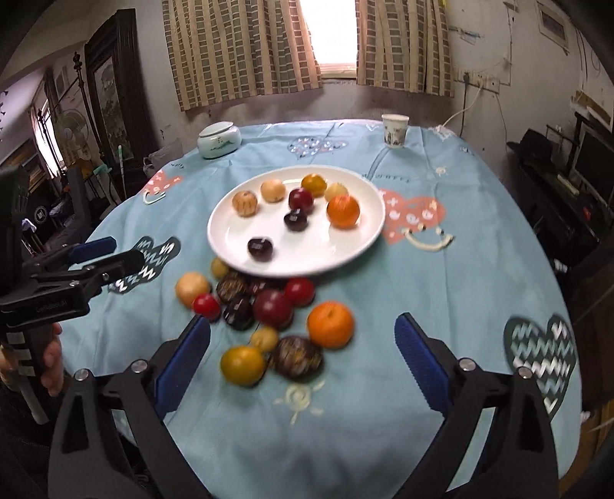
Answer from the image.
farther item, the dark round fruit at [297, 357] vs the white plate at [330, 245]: The white plate
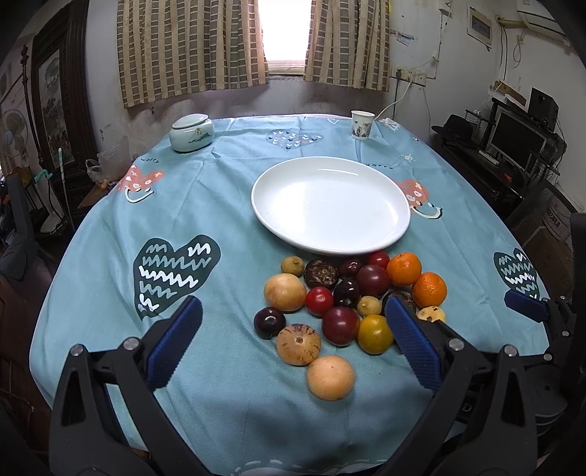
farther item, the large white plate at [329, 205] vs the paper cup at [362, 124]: The paper cup
